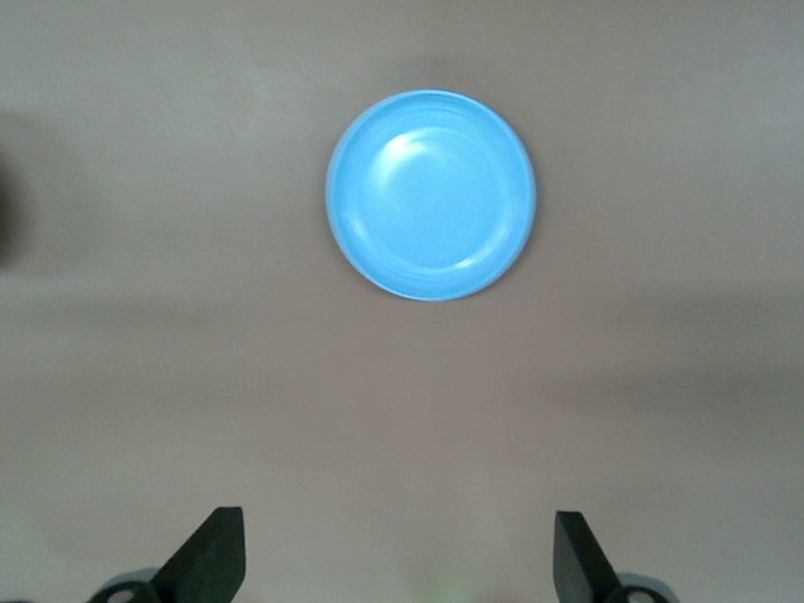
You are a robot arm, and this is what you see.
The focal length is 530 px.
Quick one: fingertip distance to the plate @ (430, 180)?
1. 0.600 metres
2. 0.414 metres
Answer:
2
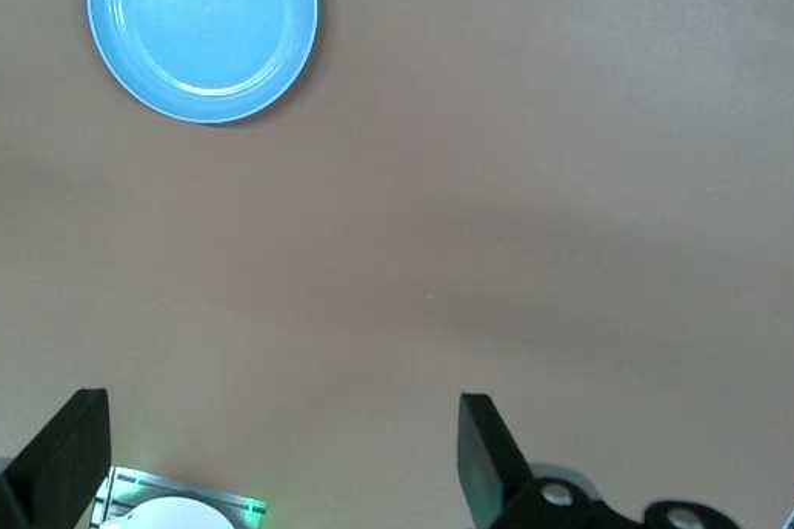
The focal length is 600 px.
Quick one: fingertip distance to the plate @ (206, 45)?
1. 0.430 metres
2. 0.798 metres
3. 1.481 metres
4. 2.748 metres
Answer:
1
